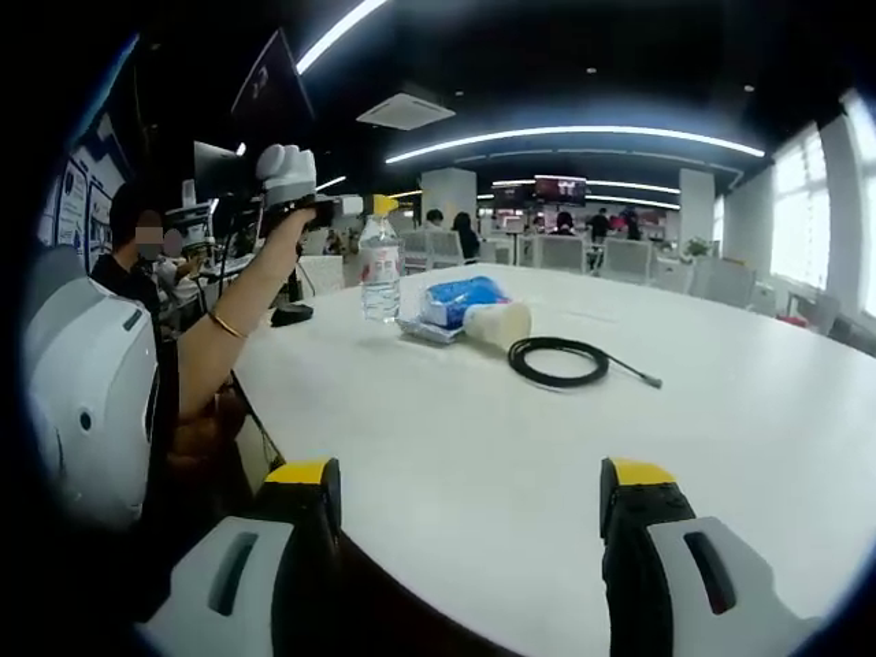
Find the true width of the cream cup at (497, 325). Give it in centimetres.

6.4

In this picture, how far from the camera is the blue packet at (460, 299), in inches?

18.6

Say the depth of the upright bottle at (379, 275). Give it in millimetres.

396

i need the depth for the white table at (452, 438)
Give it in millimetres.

243

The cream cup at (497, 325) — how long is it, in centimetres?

9.6

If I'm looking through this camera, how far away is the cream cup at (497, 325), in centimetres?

38.6

